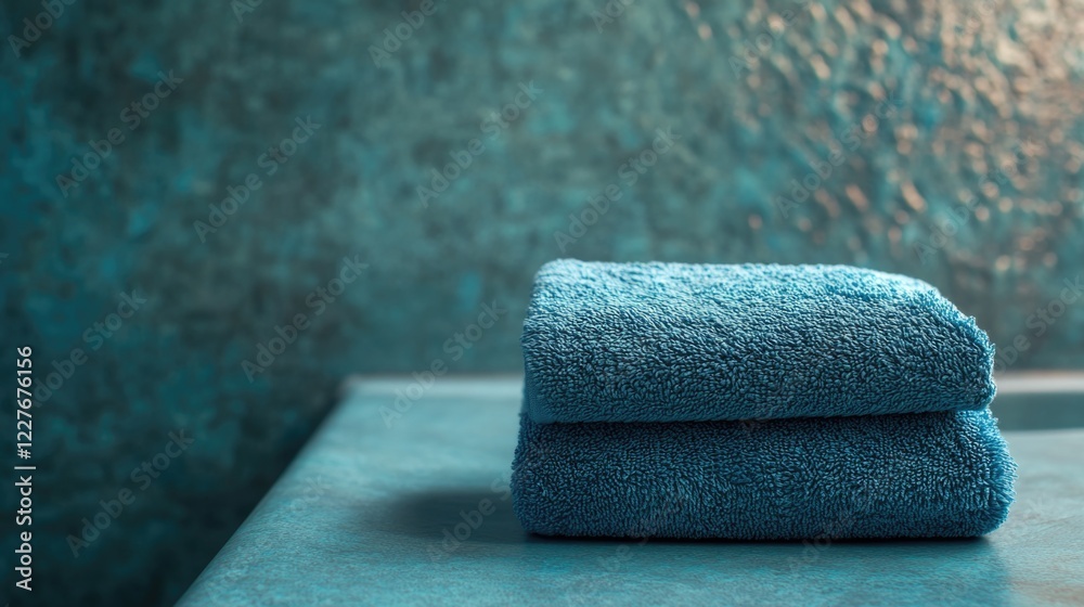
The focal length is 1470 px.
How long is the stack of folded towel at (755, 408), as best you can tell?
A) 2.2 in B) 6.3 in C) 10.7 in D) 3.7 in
C)
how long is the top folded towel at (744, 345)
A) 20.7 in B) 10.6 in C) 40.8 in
B)
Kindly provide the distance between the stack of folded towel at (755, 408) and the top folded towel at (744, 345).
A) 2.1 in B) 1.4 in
B)
